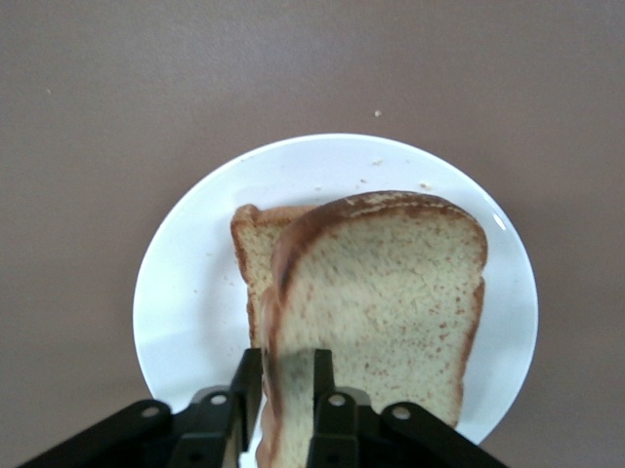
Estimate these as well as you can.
Along the gripper's pointing direction, the white plate at [195, 274] lies ahead of the fingertips by 4.3 centimeters.
The lateral and vertical move bringing the gripper in line with the white plate at [195, 274] is 5.2 centimeters to the left and 3.4 centimeters up.
